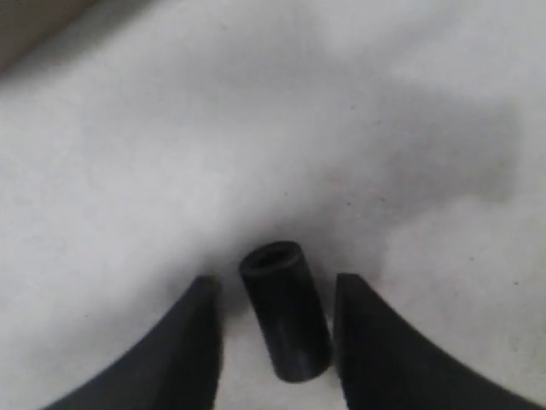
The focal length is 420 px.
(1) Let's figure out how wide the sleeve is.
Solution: 0.7 in.
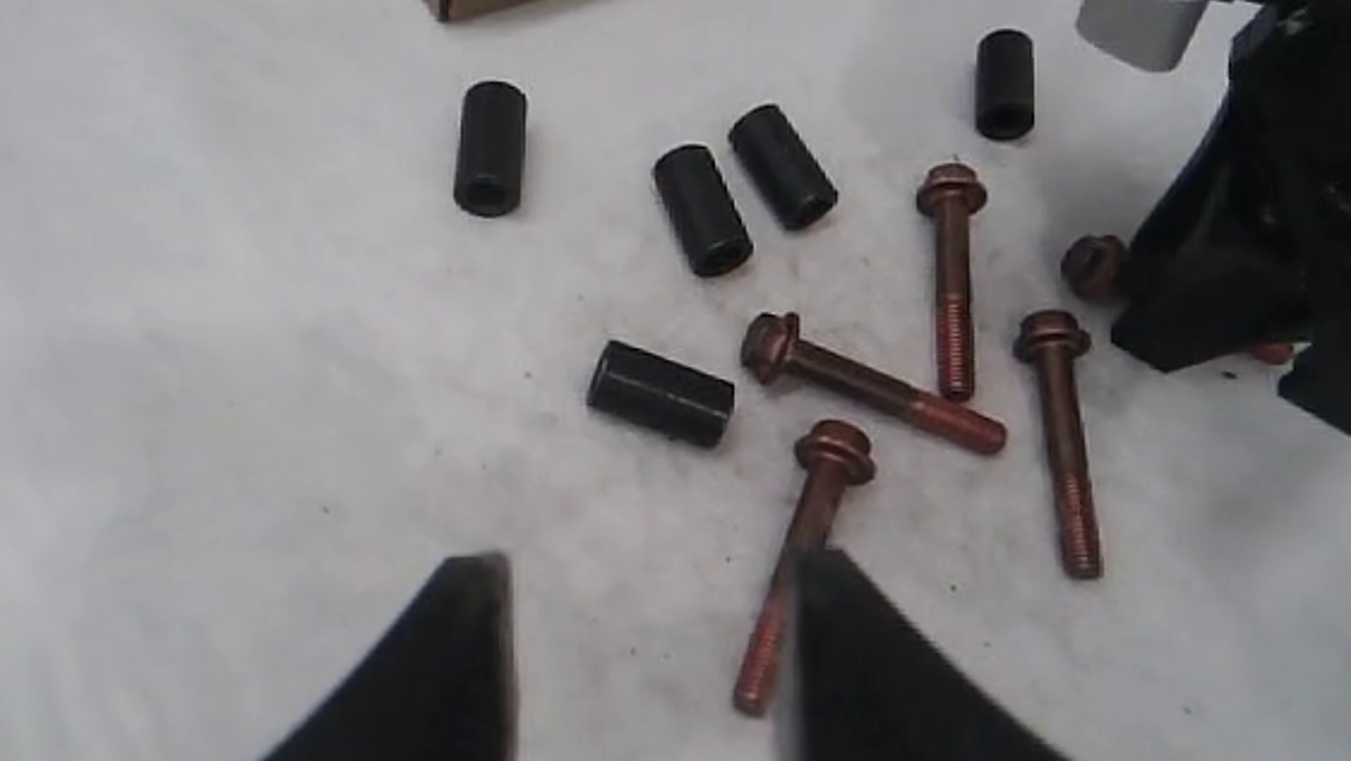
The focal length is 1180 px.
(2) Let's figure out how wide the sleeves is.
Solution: 0.7 in.
